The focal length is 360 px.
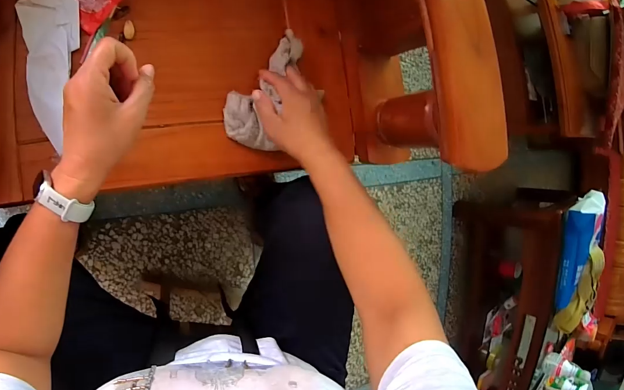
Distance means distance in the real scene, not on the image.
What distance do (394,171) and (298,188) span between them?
0.710m

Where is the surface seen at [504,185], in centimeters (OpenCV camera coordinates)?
(96.8, -4.0, 160.1)

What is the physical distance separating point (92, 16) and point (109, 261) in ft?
1.888

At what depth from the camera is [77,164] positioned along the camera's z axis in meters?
0.239

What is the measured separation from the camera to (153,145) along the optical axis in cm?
41.0

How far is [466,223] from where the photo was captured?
141.8 centimetres

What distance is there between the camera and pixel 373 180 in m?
1.114

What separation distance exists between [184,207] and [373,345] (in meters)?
0.613

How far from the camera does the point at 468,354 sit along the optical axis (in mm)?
1511

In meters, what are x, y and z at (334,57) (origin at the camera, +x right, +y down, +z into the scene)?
(0.042, -0.216, 0.541)

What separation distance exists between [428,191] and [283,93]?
978 millimetres

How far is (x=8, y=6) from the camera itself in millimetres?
284

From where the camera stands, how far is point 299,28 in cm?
50.9

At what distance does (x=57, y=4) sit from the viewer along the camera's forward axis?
1.021ft

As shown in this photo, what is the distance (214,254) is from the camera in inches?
33.89

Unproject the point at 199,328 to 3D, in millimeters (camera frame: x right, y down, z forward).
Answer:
(-181, 227, 550)

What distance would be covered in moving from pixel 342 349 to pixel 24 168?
19.89 inches
